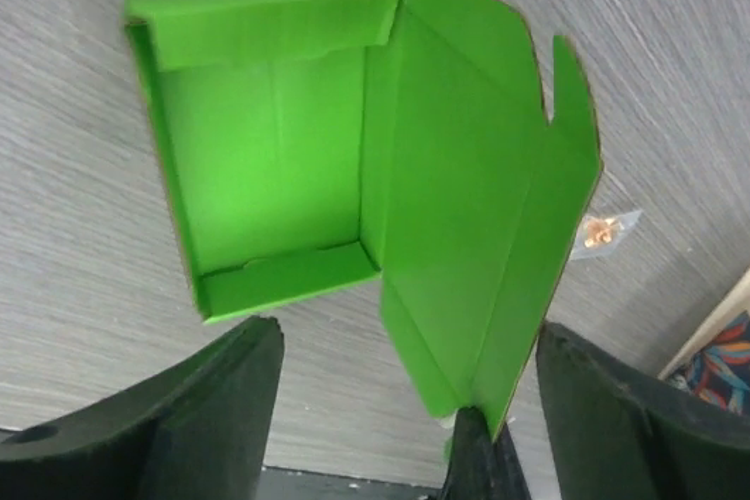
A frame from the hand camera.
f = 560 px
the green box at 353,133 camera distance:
22.6 centimetres
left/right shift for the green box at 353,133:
Left: 2.3 centimetres
